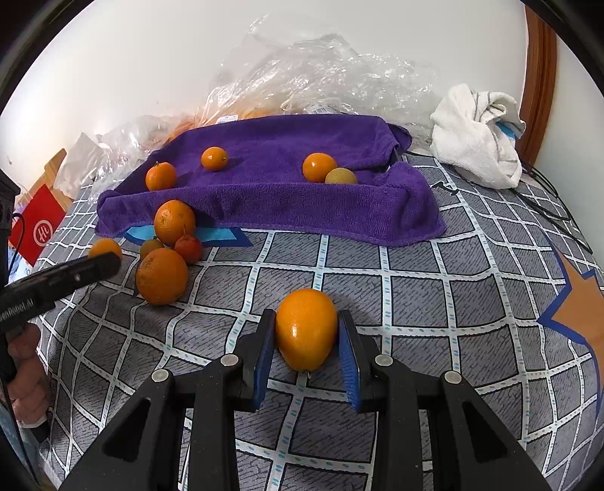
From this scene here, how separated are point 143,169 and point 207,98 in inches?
9.63

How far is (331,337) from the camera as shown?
10.5 centimetres

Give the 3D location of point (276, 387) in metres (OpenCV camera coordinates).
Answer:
(-0.015, 0.067, 0.107)

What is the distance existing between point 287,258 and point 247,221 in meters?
0.051

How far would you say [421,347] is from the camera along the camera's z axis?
4.38 inches

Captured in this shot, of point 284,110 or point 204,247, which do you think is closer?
point 204,247

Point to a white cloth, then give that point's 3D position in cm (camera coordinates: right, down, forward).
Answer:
(472,128), at (18.9, -14.6, 18.4)

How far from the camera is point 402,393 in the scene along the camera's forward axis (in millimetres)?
59

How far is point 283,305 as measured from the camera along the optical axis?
113 mm

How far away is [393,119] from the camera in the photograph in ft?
1.081

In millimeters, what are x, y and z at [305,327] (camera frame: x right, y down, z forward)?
(0, 32, 102)

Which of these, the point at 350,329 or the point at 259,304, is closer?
the point at 350,329

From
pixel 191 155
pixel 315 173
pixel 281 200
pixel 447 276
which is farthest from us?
pixel 191 155

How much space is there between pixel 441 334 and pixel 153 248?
0.707 ft

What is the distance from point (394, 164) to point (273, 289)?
0.471 ft

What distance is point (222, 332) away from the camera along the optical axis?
0.420 feet

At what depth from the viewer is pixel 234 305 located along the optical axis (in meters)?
0.140

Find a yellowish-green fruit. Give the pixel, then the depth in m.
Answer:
(341, 176), 0.183 m

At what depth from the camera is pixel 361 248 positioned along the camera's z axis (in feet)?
0.533
